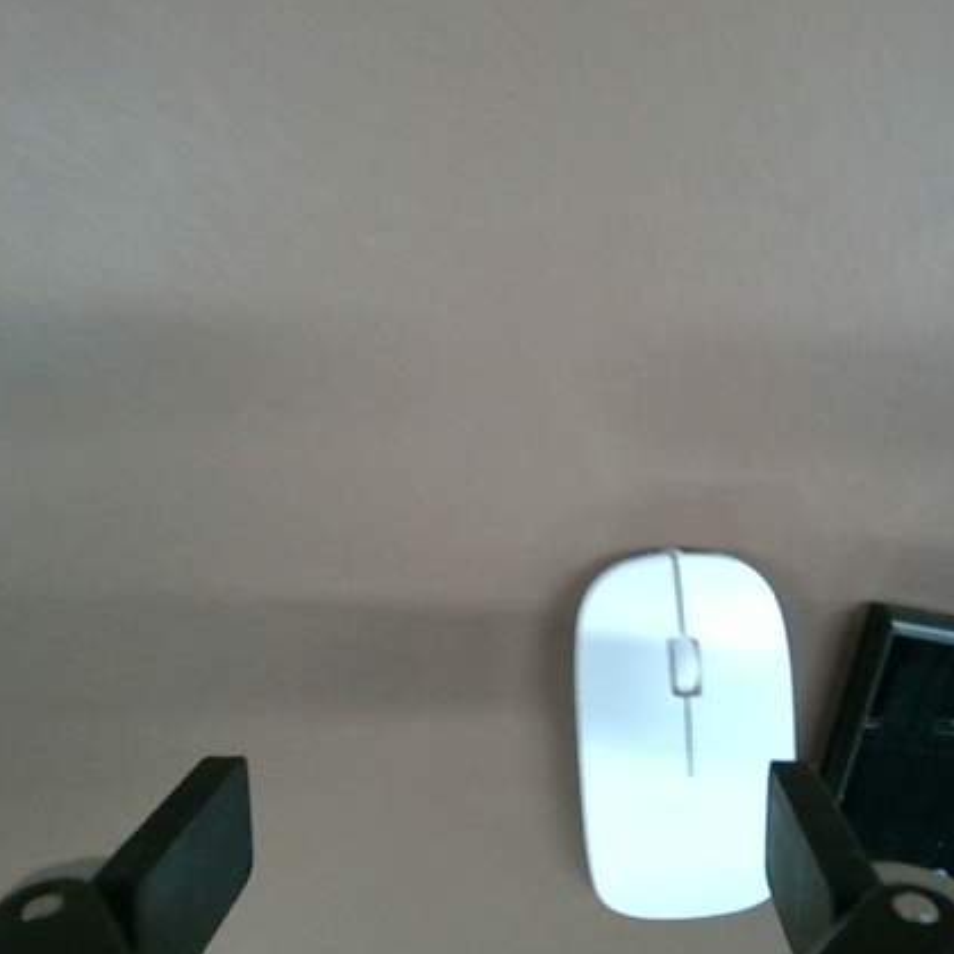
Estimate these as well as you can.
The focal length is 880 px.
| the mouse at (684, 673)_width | 6 cm |
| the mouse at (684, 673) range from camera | 23 cm |
